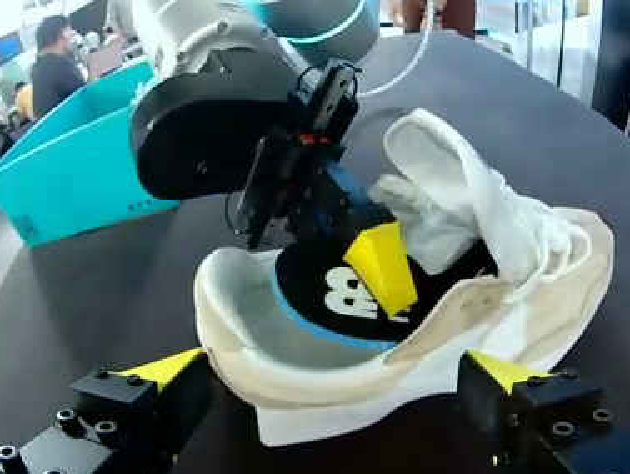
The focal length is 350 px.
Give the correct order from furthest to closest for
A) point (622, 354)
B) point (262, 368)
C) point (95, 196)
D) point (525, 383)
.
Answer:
point (95, 196)
point (622, 354)
point (262, 368)
point (525, 383)

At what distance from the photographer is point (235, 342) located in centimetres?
14.4

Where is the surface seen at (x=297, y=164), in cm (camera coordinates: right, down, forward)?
(-0.9, -3.7, 17.9)

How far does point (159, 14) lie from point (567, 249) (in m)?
0.333

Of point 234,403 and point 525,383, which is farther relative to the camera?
point 234,403

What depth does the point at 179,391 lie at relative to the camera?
0.083 metres

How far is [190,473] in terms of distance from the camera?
186 mm

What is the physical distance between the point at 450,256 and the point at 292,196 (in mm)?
91

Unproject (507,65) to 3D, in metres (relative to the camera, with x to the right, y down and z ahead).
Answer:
(0.397, -0.354, 0.590)

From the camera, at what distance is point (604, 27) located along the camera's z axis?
109.7 centimetres

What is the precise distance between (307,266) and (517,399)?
0.107m

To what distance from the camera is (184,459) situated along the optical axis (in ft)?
0.636

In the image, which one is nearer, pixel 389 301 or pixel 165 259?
pixel 389 301

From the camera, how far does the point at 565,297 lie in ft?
0.527

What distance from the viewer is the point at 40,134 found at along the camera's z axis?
1.539 ft

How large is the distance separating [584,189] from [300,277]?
0.339 m

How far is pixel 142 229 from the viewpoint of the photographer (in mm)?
394

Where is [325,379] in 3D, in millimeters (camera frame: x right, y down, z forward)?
(4, 61, 141)

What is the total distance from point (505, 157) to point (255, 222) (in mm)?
311

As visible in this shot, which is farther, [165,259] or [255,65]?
[165,259]

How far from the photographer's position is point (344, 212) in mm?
161

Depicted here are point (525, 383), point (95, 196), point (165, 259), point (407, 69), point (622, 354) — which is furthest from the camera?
point (407, 69)

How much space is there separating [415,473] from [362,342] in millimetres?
104
